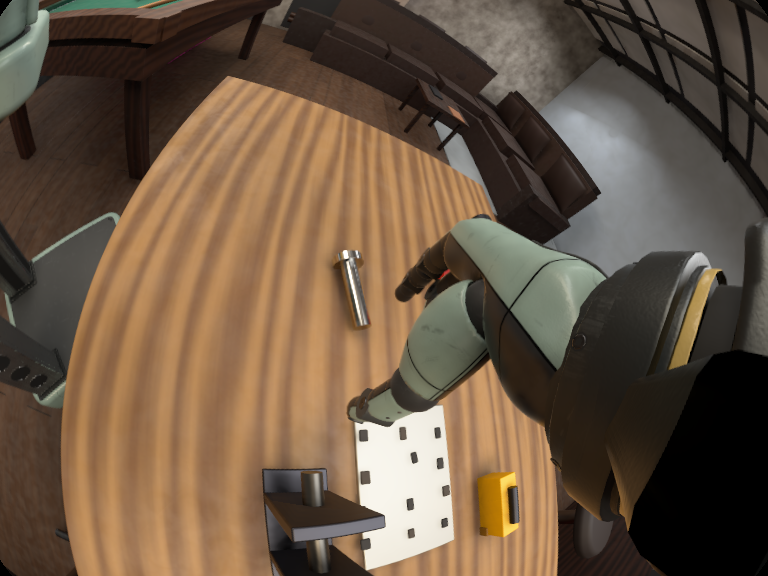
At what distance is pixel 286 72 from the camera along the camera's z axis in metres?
2.115

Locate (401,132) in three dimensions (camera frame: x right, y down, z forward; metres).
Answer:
(0.180, -1.598, 2.614)

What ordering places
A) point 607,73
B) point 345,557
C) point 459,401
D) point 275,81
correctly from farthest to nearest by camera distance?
point 607,73 → point 275,81 → point 459,401 → point 345,557

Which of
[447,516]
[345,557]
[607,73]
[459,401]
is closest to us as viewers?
[345,557]

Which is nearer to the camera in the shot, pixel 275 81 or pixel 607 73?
pixel 275 81

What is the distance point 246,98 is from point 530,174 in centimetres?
325.4

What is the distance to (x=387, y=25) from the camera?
2.601m

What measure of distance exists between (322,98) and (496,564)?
3.000 m

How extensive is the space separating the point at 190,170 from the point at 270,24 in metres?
4.508

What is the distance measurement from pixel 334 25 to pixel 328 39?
0.245 m

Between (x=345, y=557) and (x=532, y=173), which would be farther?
(x=532, y=173)

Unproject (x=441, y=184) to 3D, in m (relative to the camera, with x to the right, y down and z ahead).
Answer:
(0.147, -0.264, 0.682)

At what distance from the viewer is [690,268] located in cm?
3.0

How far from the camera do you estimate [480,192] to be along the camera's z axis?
2.645ft

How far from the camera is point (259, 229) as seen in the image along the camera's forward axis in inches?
13.73

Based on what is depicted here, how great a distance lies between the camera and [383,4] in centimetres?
231.7

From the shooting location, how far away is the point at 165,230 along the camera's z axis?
0.891 ft

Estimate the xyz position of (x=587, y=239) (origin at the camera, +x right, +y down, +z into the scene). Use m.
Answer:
(2.951, -0.703, 3.340)

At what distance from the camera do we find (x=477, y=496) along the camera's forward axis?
1.094 ft

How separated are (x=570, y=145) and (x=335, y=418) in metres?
5.319

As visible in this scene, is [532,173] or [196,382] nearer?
[196,382]

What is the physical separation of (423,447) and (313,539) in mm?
225

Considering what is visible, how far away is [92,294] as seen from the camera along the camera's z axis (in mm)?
191
